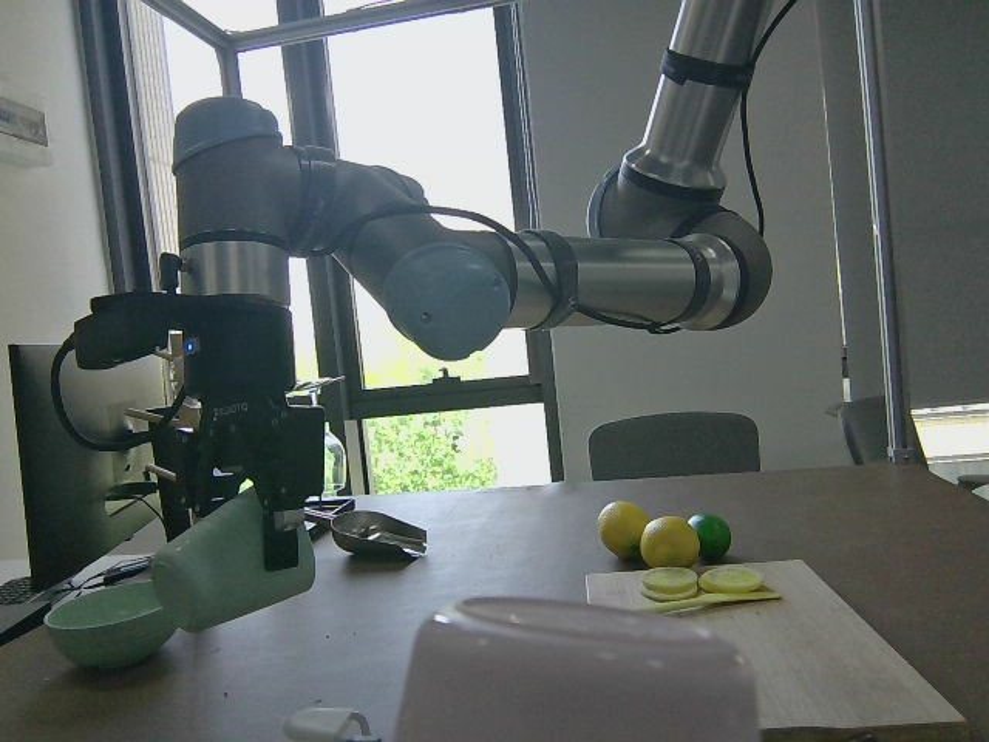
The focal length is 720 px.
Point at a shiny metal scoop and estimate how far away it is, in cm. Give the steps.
Location: (362, 532)
Opposite edges: (330, 529), (426, 538)
Span in the image = √((426 − 330)² + (538 − 529)²) = 96 px
Real span ≈ 13.7 cm
Depth = focal length × real span / span in the image = 720 × 13.7 / 96 = 102.8 cm
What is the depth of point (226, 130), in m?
0.483
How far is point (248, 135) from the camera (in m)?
0.488
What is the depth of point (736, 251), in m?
0.645
